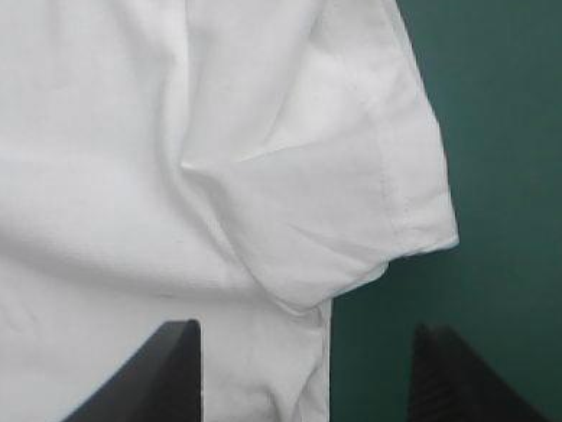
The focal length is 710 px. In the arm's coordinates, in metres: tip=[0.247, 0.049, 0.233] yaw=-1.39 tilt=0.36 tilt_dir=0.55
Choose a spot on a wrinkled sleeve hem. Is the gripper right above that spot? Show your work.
Wrinkled sleeve hem: at (335, 213)
Where the gripper would land: (348, 271)
Offset right in the picture ~ -0.004 m
Offset up in the picture ~ 0.020 m
Picture right, in the arm's axes = (cos(yaw), sin(yaw)) = (cos(-1.39), sin(-1.39)) = (0.180, -0.984)
Picture up, in the arm's axes = (-sin(yaw), cos(yaw)) = (0.984, 0.180)
Move = offset right * picture right + offset up * picture up = -0.004 * (0.180, -0.984) + 0.020 * (0.984, 0.180) = (0.019, 0.008) m
Goal = tip + move = (0.247, 0.049) + (0.019, 0.008) = (0.266, 0.057) m
Distance to move = sqrt(0.019**2 + 0.008**2) = 0.021 m
Lined up (within 0.02 m)? 0.021 >= 0.02, so no
